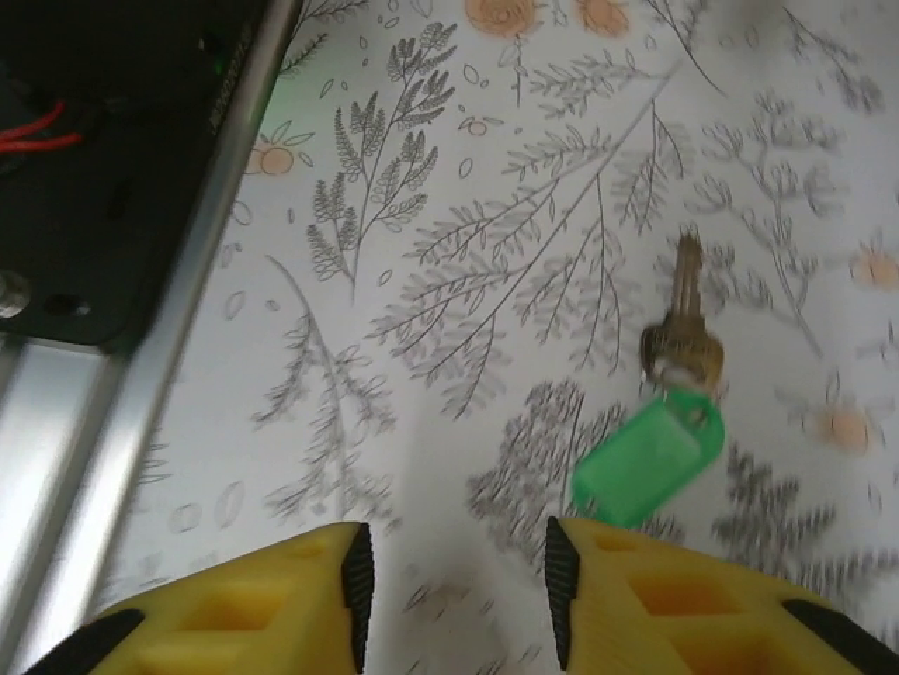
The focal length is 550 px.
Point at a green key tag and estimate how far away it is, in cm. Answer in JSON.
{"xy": [663, 449], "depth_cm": 15.0}
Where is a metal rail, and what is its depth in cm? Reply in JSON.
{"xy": [79, 411], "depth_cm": 14.7}
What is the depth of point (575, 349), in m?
0.163
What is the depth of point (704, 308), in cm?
17.0
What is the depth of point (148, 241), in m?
0.155
